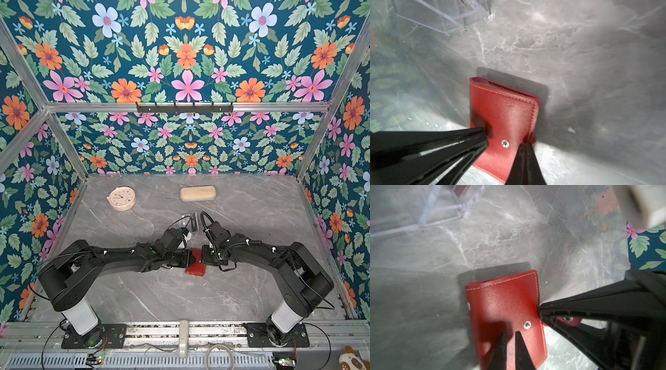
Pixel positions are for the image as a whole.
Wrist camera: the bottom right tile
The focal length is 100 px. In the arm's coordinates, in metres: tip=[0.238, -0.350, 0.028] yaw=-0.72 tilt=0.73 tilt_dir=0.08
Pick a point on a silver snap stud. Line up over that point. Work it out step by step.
Silver snap stud: pixel (527, 325)
Where the gripper would land: (501, 328)
Offset right in the image: about 0.022 m
Offset up in the image: about 0.004 m
Image right, in the arm's axes = (cos(yaw), sin(yaw)) = (cos(-0.72), sin(-0.72)) = (0.752, -0.659)
Image up, in the arm's axes = (-sin(yaw), cos(yaw)) = (0.659, 0.752)
Move = offset right * image right + offset up * image up = 0.022 * (0.752, -0.659) + 0.004 * (0.659, 0.752) = (0.019, -0.011) m
New position = tip + move = (0.238, -0.350) + (0.019, -0.011) = (0.257, -0.361) m
Distance to move = sqrt(0.019^2 + (-0.011)^2) = 0.022 m
Lined up before the move (within 0.02 m)? 0.022 >= 0.02, so no
